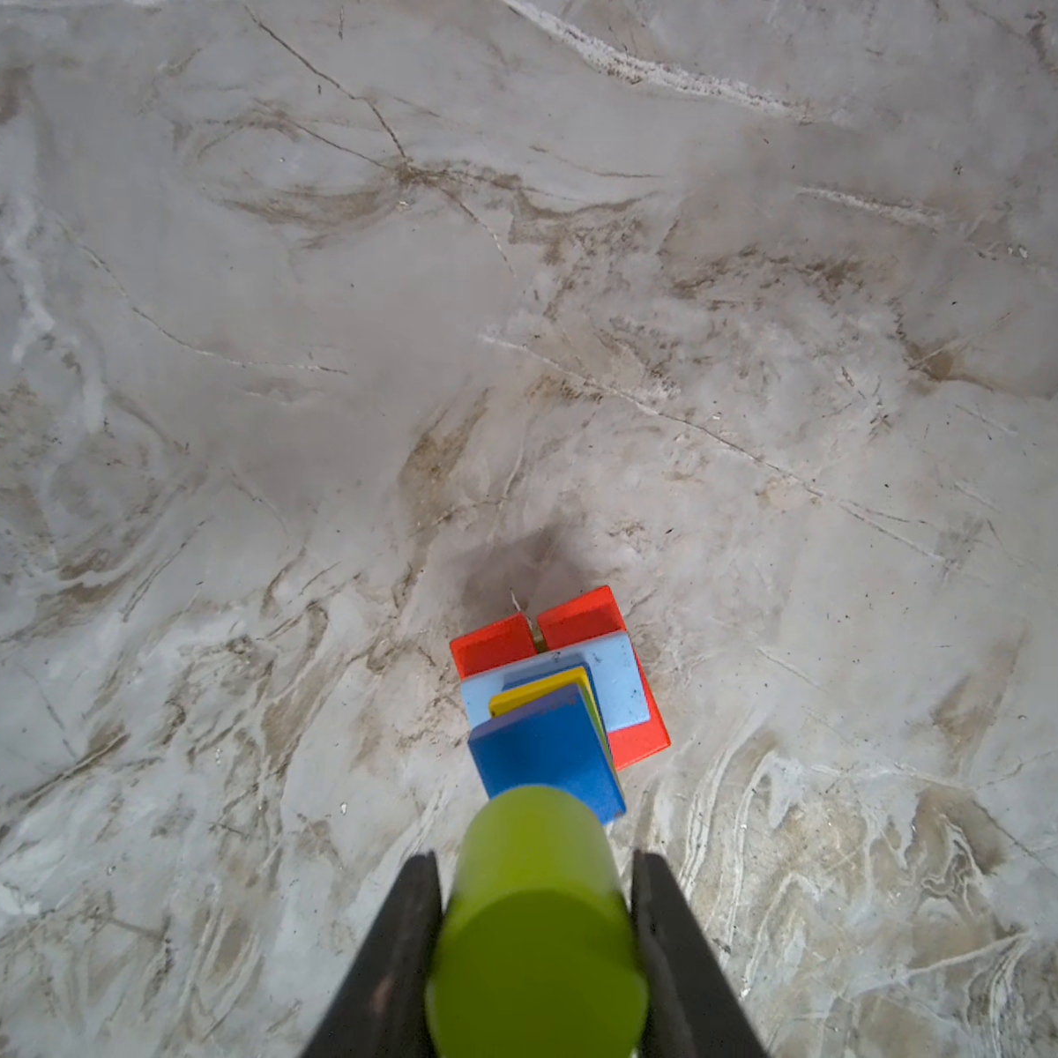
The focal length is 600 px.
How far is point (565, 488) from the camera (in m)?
0.269
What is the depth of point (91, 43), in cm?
27.9
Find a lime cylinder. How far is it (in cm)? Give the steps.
Location: (533, 982)
Endpoints: (443, 921), (630, 921)
Size in the image = 630 - 443 = 187 px
Actual size: about 2.6 cm
Depth = focal length * actual size / size in the image = 600 * 2.6 / 187 = 8.3 cm
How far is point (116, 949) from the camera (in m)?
0.258
